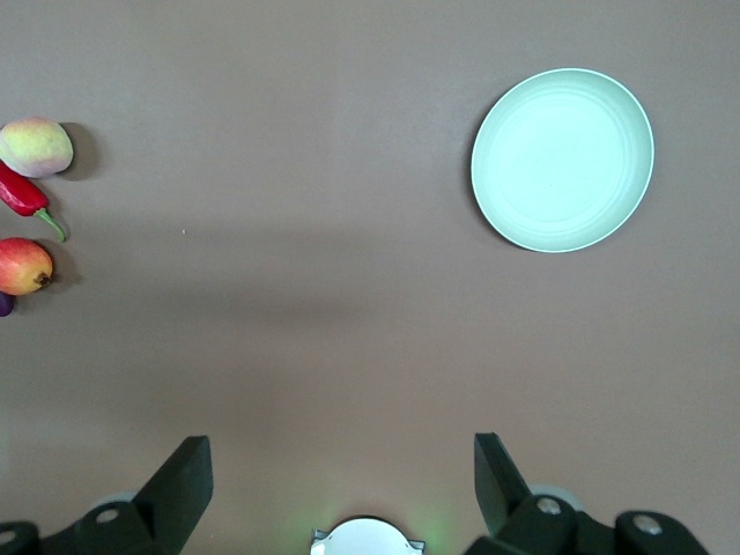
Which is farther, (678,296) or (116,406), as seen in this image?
(116,406)

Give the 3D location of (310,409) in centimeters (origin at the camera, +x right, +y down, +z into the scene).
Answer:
(-9.6, 20.1, 68.9)

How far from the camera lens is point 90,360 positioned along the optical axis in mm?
693

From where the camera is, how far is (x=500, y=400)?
66.5cm

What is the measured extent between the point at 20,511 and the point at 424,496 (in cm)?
70.0

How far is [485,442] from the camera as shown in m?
0.141

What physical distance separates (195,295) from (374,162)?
0.323m

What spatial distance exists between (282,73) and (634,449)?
0.738 metres

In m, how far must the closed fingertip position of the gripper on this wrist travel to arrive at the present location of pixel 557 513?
0.083

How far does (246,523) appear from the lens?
74.8 centimetres

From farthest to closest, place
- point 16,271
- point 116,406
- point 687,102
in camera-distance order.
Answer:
1. point 116,406
2. point 16,271
3. point 687,102

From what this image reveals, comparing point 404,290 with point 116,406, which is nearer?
point 404,290

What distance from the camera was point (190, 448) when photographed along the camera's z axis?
13.7 cm

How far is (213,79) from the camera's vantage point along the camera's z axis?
0.583 metres

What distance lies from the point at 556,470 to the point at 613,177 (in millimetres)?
442

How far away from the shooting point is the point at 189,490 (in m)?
0.131

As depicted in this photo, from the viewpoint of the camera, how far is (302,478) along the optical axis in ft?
2.361

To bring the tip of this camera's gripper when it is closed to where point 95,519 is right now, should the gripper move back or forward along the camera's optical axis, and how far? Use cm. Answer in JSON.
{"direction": "back", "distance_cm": 6.3}

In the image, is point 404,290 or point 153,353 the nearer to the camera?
point 404,290

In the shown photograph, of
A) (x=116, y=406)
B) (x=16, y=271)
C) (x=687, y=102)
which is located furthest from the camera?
(x=116, y=406)

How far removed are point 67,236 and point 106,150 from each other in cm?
14.3

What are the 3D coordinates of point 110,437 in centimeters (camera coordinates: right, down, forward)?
(-42.9, 25.9, 72.5)

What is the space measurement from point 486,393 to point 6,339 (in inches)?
29.36

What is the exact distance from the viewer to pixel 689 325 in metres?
0.619

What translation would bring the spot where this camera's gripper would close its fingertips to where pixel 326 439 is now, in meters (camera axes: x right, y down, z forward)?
(-0.061, 0.192, 0.536)

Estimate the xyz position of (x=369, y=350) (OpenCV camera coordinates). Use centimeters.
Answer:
(-0.5, 10.5, 66.0)

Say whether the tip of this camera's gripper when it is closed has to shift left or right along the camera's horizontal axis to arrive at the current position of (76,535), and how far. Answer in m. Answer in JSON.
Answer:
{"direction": "left", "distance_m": 0.054}
